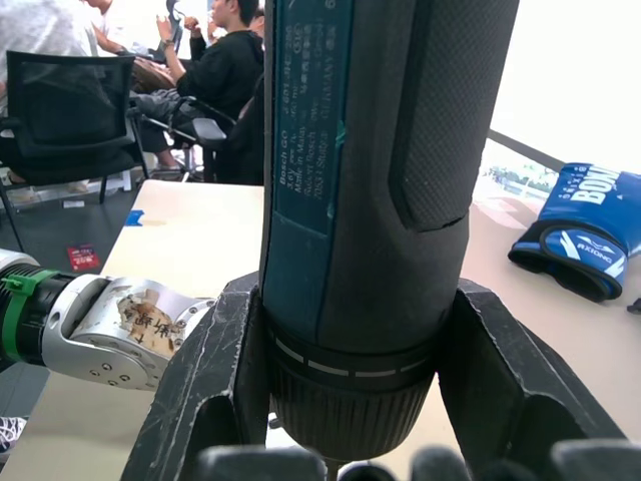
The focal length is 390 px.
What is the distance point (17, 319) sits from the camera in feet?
0.724

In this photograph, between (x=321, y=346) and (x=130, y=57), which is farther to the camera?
(x=130, y=57)

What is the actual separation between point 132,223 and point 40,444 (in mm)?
281

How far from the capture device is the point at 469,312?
0.073 m

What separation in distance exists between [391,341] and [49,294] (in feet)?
0.775

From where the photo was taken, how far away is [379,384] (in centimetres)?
7.2

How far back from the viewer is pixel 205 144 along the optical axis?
1162 mm

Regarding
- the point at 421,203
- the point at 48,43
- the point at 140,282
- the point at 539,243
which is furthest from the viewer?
the point at 48,43

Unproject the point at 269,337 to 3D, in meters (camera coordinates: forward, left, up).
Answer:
(0.076, 0.011, -0.019)

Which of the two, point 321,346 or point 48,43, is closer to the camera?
point 321,346

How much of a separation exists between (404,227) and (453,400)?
0.137 feet

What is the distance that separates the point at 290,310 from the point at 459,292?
3.4 cm

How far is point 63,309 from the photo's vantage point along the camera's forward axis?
8.76 inches

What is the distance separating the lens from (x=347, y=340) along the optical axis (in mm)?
67

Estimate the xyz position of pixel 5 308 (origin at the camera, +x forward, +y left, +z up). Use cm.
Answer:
(22.2, 18.2, -3.9)

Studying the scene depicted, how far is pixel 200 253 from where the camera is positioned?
44.6 cm

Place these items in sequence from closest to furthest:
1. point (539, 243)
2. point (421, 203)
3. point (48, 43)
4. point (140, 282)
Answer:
1. point (421, 203)
2. point (140, 282)
3. point (539, 243)
4. point (48, 43)

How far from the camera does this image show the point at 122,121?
4.871ft

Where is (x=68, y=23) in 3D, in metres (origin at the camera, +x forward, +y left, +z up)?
(1.250, 0.824, 0.697)

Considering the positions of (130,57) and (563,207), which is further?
(130,57)

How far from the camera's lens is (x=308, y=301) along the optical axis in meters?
0.065

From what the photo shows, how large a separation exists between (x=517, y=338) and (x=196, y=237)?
1.467ft

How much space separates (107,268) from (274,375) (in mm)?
383
